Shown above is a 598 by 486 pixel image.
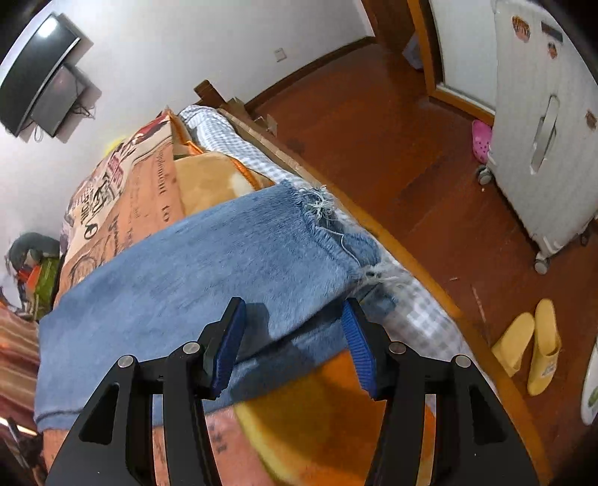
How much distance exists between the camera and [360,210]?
0.311 m

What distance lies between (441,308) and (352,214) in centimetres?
16.6

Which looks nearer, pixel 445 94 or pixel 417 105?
pixel 445 94

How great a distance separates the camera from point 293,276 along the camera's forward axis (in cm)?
12.8

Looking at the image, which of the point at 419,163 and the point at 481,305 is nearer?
the point at 481,305

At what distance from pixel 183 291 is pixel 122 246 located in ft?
0.544

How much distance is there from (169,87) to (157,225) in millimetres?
1405

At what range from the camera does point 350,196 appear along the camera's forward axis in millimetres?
773

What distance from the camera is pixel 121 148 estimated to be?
457mm

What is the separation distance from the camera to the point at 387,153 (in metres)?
0.782

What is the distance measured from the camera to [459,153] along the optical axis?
64.8cm

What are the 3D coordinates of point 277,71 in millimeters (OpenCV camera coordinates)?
(-112, -1264, 1287)

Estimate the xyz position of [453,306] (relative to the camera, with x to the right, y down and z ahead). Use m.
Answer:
(0.177, 0.063, 0.205)

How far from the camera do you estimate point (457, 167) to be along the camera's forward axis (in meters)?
0.632

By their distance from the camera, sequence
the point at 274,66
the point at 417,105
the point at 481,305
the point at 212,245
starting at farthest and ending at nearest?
the point at 274,66 → the point at 417,105 → the point at 481,305 → the point at 212,245

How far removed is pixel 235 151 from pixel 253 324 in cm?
37.0

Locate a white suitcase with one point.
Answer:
(546, 123)

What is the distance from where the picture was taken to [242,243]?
0.143 meters
